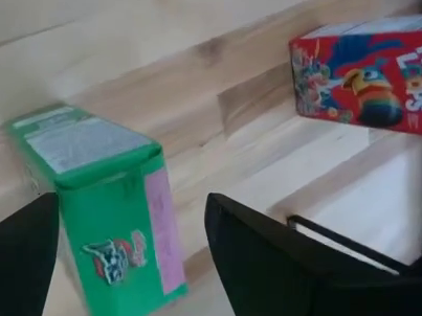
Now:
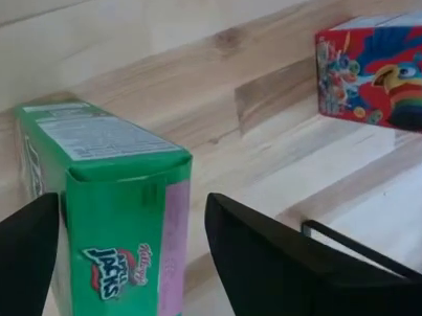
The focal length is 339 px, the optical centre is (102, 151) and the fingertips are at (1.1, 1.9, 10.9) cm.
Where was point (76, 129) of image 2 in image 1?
[60, 139]
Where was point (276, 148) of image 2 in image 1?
[260, 147]
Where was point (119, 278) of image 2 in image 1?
[121, 264]
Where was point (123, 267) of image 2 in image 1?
[121, 254]
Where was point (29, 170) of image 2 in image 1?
[28, 178]
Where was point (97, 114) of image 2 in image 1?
[80, 118]
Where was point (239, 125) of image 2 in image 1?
[224, 128]
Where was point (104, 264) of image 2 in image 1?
[103, 254]
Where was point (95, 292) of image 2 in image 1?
[102, 279]
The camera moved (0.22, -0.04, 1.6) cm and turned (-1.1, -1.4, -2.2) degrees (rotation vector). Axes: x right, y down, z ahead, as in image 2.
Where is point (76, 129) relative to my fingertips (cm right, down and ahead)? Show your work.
Match in image 1: (60, 139)
Lens distortion: small
Corrected for the turn = (60, 139) rotated by (1.1, 1.4, 2.2) degrees = (69, 131)
Disparity in x = 69 - 76 = -7 px, too small to triangulate
Depth by eye: about 13.8 cm
Right of the camera = (x - centre x) * depth / focal length = (76 - 102) * 13.8 / 339 = -1.1 cm
Down from the camera = (y - centre y) * depth / focal length = (129 - 151) * 13.8 / 339 = -0.9 cm
Offset = (right, down, depth) - fingertips = (-1.1, -0.9, 13.8) - (1.1, 1.9, 10.9) = (-2.2, -2.8, 2.9) cm
Between the fingers? no
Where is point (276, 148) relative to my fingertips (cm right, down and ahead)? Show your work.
Match in image 1: (260, 147)
Lens distortion: small
Corrected for the turn = (260, 147) rotated by (1.1, 1.4, 2.2) degrees = (270, 147)
Disparity in x = 270 - 276 = -6 px, too small to triangulate
Depth by eye: about 28.6 cm
Right of the camera = (x - centre x) * depth / focal length = (276 - 102) * 28.6 / 339 = 14.7 cm
Down from the camera = (y - centre y) * depth / focal length = (148 - 151) * 28.6 / 339 = -0.3 cm
Offset = (right, down, depth) - fingertips = (14.7, -0.3, 28.6) - (1.1, 1.9, 10.9) = (13.6, -2.2, 17.7) cm
Between the fingers? no
